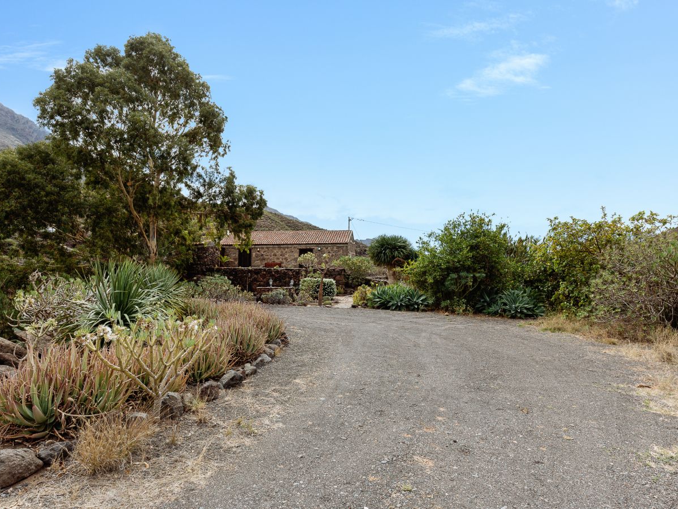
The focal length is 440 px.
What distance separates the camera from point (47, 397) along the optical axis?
3.61 metres

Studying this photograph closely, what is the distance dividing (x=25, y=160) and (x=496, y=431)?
1605 cm

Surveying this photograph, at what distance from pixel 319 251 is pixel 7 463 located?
2726 centimetres

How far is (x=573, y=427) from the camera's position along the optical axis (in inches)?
163

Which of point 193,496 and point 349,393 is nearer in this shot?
point 193,496

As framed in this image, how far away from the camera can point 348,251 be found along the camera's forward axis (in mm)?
30562

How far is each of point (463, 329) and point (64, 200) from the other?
12878 mm

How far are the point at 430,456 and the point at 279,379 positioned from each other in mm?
2701

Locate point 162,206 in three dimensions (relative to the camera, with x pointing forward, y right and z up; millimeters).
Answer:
(15032, -6109, 1648)

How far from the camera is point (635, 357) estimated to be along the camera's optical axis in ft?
24.0

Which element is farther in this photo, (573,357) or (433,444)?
(573,357)

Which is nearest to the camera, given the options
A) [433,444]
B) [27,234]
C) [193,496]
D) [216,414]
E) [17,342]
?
[193,496]

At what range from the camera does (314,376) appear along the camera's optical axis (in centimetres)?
580

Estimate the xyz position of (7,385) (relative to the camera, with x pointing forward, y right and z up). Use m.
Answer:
(3.68, -2.83, -1.12)

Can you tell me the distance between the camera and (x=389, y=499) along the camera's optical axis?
286 centimetres

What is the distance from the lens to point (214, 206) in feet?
53.9

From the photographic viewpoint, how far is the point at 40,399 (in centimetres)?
362

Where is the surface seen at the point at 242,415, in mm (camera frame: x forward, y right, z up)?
(4363, -970, -1610)

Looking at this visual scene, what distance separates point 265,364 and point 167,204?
34.5 ft

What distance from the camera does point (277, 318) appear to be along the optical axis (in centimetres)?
851

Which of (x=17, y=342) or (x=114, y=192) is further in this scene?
(x=114, y=192)

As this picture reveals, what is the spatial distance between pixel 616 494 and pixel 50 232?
1641 centimetres

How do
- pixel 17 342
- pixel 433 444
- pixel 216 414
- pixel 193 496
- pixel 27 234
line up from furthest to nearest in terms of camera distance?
1. pixel 27 234
2. pixel 17 342
3. pixel 216 414
4. pixel 433 444
5. pixel 193 496
